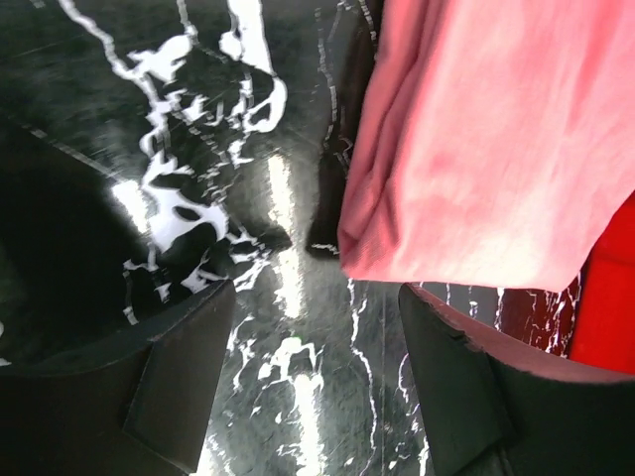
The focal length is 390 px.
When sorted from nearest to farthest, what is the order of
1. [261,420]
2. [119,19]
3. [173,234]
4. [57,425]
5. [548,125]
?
[57,425], [119,19], [173,234], [261,420], [548,125]

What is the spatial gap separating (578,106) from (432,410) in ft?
0.67

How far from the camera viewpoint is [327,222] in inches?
6.89

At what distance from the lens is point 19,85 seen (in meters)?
0.10

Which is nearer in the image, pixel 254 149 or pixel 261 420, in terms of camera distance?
pixel 254 149

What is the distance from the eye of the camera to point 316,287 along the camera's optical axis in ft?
0.59

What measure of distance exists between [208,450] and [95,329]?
7.9cm

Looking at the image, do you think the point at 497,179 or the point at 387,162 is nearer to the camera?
the point at 387,162

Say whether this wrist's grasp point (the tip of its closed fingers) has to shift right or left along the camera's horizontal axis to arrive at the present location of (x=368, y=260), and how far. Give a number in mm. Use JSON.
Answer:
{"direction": "right", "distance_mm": 23}

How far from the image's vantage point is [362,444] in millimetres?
237

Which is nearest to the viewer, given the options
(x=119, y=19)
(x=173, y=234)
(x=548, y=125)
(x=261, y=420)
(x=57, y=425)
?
(x=57, y=425)

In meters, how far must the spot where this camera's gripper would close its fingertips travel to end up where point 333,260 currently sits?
0.04

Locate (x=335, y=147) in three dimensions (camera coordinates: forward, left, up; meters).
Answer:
(0.167, -0.007, 0.041)

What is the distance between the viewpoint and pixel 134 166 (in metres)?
0.12

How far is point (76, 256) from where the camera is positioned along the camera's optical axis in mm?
119

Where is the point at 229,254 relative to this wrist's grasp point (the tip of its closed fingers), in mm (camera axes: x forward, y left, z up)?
(1, 33, 14)

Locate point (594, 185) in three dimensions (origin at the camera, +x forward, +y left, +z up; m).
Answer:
(0.272, -0.196, 0.040)

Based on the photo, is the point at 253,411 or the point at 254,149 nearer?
the point at 254,149

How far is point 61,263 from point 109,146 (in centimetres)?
3.9

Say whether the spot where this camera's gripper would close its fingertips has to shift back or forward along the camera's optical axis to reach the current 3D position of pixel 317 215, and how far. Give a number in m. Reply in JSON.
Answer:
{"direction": "forward", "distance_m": 0.021}

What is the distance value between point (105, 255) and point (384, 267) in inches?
4.13

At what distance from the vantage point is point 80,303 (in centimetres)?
12.3

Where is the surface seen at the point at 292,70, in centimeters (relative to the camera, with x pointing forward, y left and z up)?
(14.6, 1.0, 6.5)

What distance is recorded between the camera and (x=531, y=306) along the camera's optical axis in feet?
1.10

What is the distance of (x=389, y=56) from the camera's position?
158mm

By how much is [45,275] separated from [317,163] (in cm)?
10.5

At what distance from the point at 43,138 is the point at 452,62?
0.477ft
